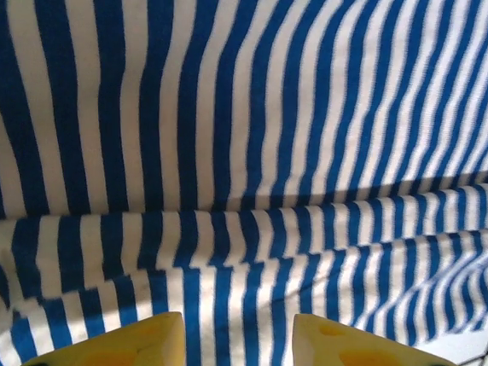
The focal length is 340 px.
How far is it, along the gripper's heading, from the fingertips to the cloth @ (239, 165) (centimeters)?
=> 3.1 cm ahead.
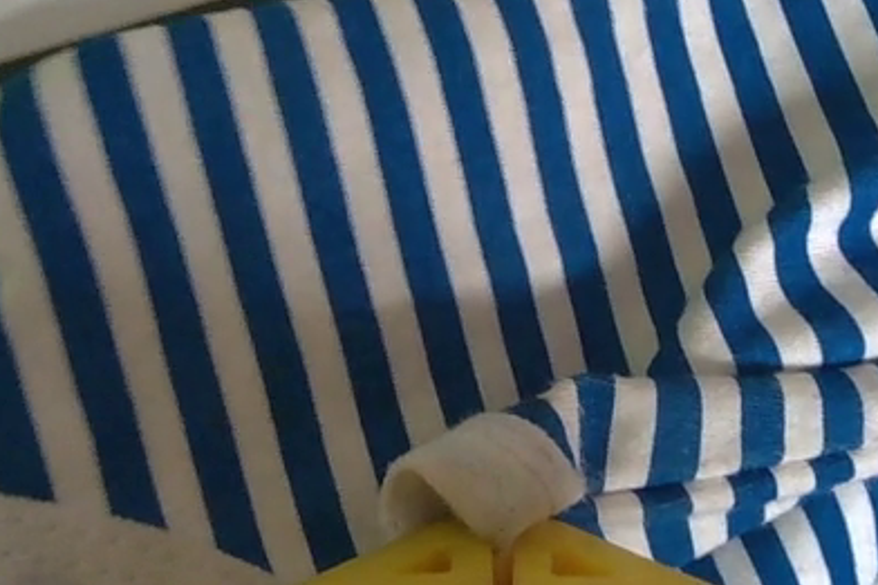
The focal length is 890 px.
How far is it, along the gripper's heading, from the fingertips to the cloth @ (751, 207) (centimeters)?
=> 4.4 cm ahead.
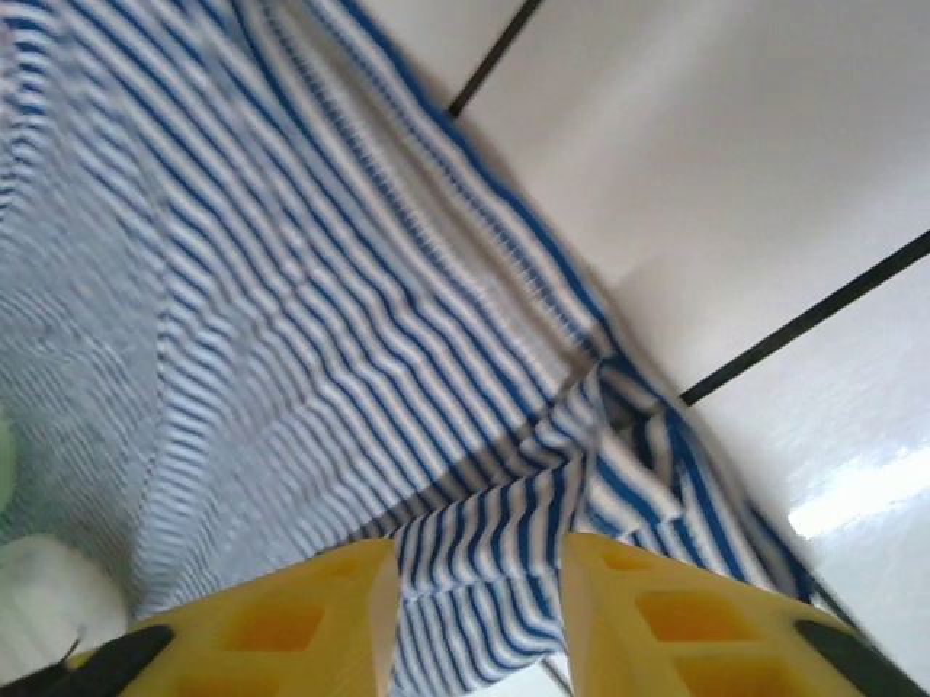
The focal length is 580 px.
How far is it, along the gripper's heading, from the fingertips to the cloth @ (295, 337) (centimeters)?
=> 13.1 cm ahead.
